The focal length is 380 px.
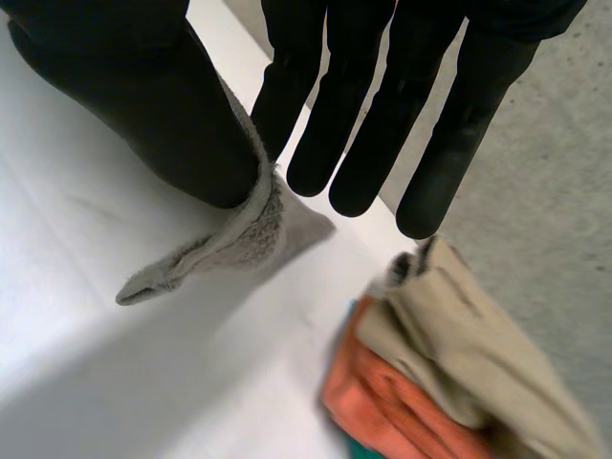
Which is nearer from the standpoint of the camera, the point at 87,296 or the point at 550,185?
the point at 87,296

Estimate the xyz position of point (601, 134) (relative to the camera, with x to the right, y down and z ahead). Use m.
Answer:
(0.424, -0.131, 0.529)

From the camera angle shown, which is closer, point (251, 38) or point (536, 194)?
point (536, 194)

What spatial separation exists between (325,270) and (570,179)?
1.351 feet

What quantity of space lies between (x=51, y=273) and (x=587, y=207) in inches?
26.51

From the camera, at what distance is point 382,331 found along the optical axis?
0.928 ft

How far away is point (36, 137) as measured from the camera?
286 millimetres

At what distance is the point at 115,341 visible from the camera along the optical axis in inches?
9.51

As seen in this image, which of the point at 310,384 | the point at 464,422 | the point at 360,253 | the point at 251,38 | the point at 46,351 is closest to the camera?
the point at 46,351

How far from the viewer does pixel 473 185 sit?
0.627 meters

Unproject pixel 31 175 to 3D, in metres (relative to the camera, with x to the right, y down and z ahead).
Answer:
(-0.194, -0.036, 0.266)

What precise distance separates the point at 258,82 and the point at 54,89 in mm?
361

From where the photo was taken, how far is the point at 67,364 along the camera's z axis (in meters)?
0.217

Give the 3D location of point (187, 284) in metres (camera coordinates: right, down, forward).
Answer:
(-0.092, 0.047, 0.303)

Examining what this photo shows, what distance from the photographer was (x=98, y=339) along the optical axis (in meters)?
0.236

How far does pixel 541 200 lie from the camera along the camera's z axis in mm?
586

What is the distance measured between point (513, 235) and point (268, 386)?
19.93 inches

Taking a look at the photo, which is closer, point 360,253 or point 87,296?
point 87,296

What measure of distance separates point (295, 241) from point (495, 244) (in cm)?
39.0

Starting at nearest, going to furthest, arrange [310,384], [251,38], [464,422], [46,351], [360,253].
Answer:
1. [46,351]
2. [464,422]
3. [310,384]
4. [360,253]
5. [251,38]

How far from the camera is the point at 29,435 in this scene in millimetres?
189

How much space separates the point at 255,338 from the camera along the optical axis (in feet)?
1.045

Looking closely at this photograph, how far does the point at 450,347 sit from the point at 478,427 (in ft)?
0.228
